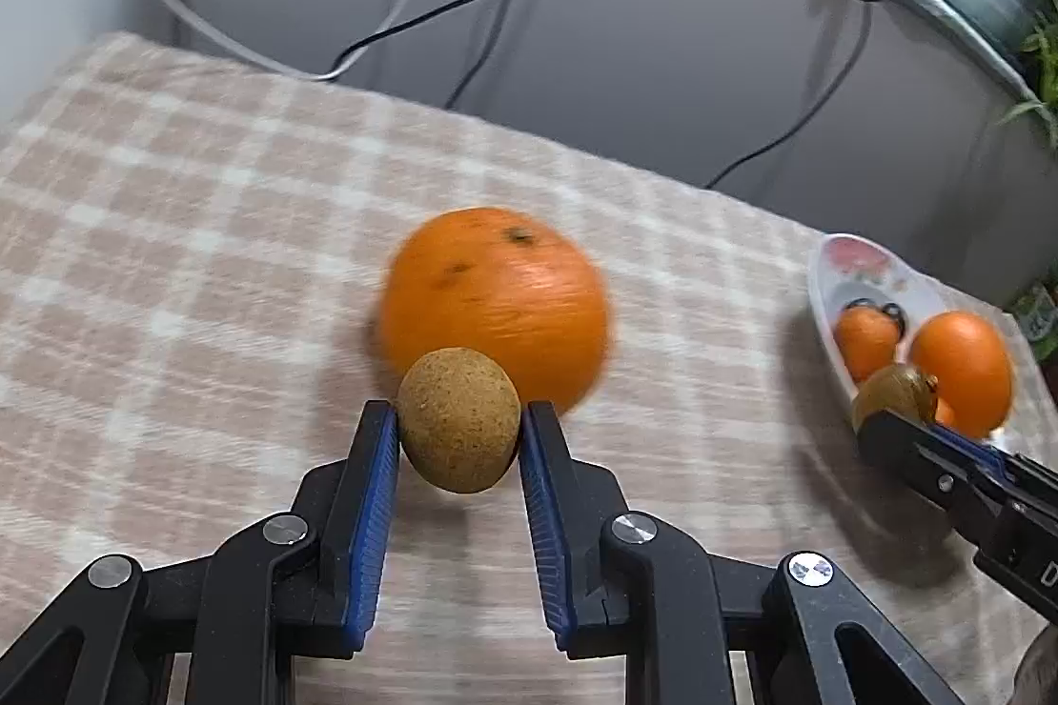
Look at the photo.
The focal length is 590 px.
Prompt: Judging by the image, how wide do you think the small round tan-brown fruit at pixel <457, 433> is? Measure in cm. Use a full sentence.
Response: In reality, the small round tan-brown fruit at pixel <457, 433> is 2.5 cm wide.

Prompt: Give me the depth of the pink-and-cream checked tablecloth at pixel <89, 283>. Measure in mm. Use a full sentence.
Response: The depth of the pink-and-cream checked tablecloth at pixel <89, 283> is 171 mm.

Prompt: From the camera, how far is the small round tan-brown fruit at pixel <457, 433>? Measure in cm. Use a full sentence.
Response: The distance from the camera to the small round tan-brown fruit at pixel <457, 433> is 11.0 cm.

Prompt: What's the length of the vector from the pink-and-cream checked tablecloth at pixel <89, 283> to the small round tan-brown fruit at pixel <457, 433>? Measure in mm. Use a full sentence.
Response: As the crow flies, the pink-and-cream checked tablecloth at pixel <89, 283> to the small round tan-brown fruit at pixel <457, 433> is 143 mm.

